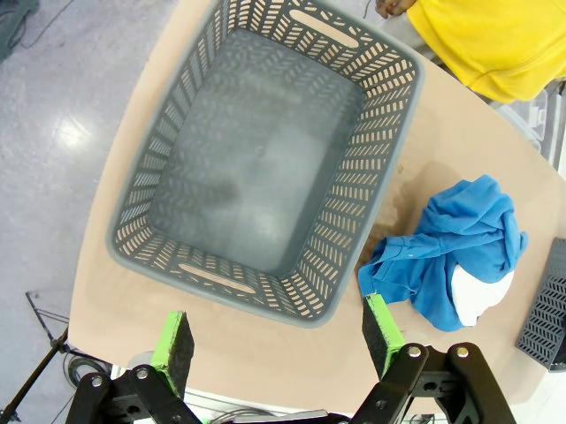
**Question:** Which one is more distant from the lens: the spot at pixel (164, 110) or the spot at pixel (92, 87)?
**Answer:** The spot at pixel (92, 87)

**Question:** Length of the straight line joining the white garment at pixel (482, 296) and the spot at pixel (92, 87)?
**Answer:** Approx. 142.4 centimetres

**Question:** Please tell me the depth of the white garment at pixel (482, 296) as seen from the camera.
**Answer:** Approx. 38.3 centimetres

**Question:** What's the distance from my viewpoint to the bright blue garment at pixel (460, 252)?
**Answer:** Approx. 36.6 centimetres

**Question:** I want to know how far the spot at pixel (168, 119) is from the camera.
**Answer:** Approx. 29.2 centimetres

**Question:** Given the spot at pixel (524, 258) and the spot at pixel (262, 115), return the one farther from the camera.
**Answer:** The spot at pixel (524, 258)

**Question:** Looking at this photo, what's the depth of the spot at pixel (243, 38)?
**Answer:** Approx. 36.2 centimetres

